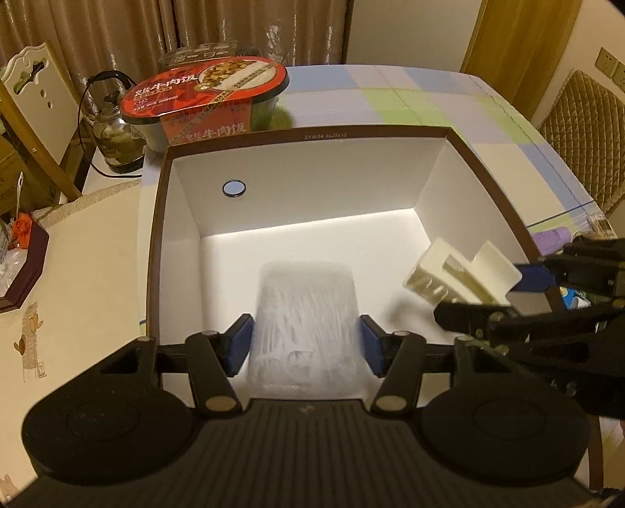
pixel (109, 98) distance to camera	63.7 centimeters
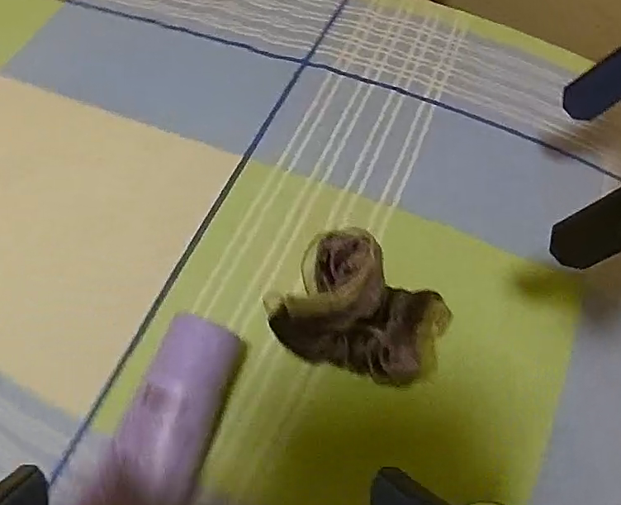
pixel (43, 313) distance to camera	24.5 centimeters
